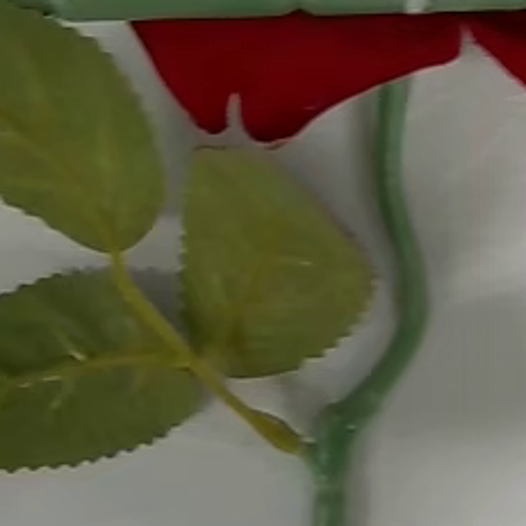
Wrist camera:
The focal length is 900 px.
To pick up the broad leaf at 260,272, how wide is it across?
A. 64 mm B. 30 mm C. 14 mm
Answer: B
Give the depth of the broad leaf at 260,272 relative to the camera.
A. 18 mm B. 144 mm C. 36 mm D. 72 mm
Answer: B
